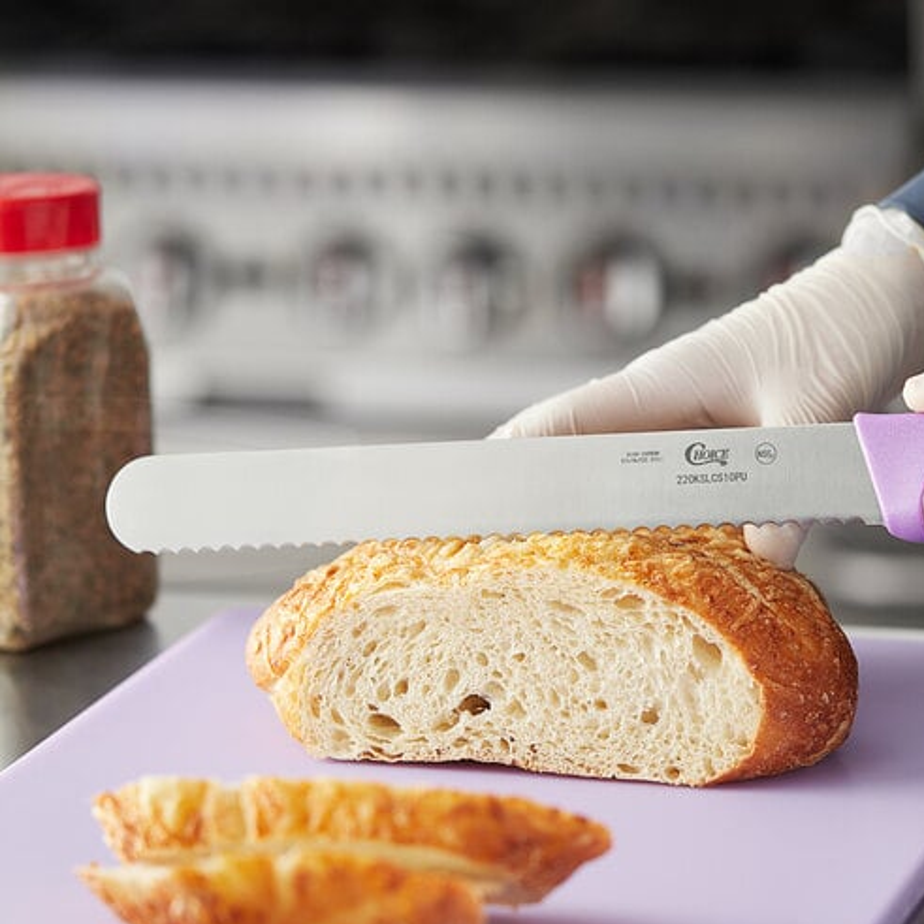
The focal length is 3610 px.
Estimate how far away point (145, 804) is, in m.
1.022
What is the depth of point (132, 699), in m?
1.259
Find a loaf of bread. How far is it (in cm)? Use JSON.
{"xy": [563, 657], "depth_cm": 119.7}
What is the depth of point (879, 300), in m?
1.348
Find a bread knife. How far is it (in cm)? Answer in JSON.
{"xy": [535, 488], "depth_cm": 118.1}
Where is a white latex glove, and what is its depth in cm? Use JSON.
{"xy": [791, 350], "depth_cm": 132.6}
